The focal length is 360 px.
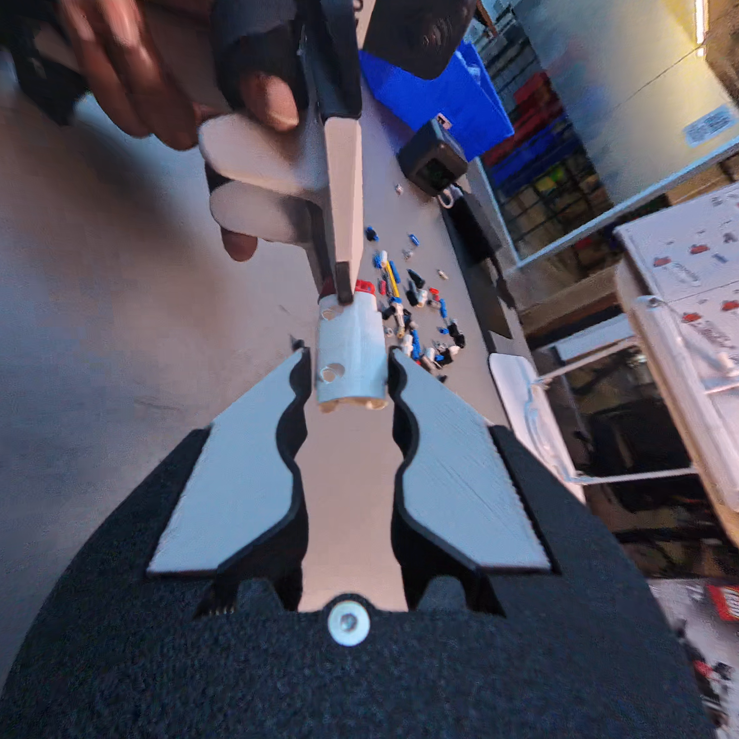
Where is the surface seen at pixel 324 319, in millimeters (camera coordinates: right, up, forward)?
(-18, 19, 146)

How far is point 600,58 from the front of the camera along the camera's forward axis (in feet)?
12.81

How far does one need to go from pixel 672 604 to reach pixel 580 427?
3505mm

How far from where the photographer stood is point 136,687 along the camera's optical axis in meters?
0.04

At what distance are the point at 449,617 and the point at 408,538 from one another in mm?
20

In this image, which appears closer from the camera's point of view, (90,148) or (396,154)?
(90,148)

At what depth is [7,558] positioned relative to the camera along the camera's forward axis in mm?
103

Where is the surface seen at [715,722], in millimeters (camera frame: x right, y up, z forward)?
(308, -317, 322)

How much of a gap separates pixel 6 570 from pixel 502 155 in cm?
558.5

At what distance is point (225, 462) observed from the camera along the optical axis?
3.18 inches

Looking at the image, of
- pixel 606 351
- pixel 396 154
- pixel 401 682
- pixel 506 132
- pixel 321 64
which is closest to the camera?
pixel 401 682

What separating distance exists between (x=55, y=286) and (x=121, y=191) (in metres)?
0.07

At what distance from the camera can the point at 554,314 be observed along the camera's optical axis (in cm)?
250.6

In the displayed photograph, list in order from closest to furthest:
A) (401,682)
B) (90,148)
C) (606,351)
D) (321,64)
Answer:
(401,682), (321,64), (90,148), (606,351)

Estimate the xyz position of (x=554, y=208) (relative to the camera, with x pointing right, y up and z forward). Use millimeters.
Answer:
(2072, 1794, 4350)

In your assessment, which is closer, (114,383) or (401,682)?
(401,682)

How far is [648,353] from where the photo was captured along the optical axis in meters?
0.39

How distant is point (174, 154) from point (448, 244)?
0.38 meters

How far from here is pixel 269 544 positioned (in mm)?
64

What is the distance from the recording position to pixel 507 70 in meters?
4.71

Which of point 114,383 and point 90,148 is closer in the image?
point 114,383

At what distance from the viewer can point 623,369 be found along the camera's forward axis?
454.2 centimetres

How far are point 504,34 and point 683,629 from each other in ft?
20.60
